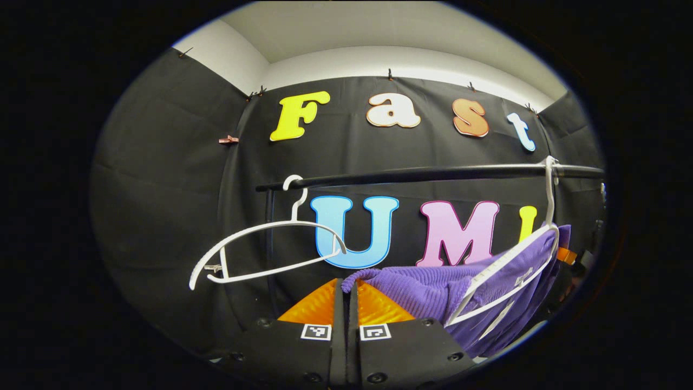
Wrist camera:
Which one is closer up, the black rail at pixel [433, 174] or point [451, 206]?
black rail at pixel [433, 174]
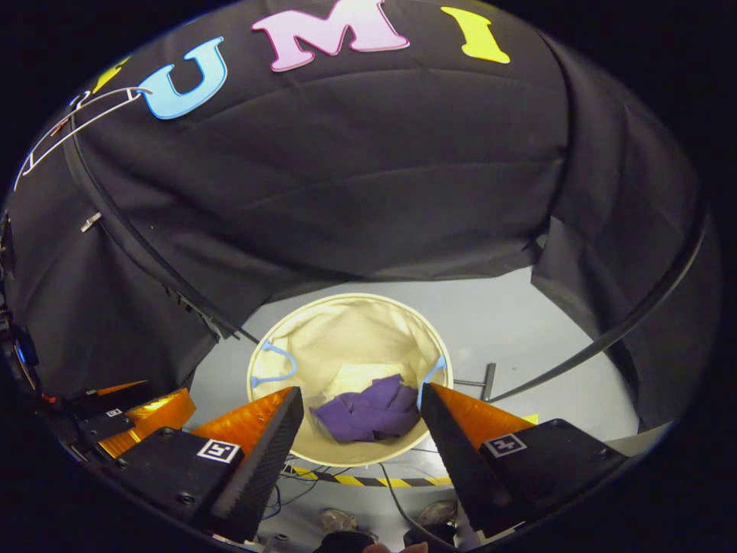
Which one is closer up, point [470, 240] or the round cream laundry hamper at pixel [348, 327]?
round cream laundry hamper at pixel [348, 327]
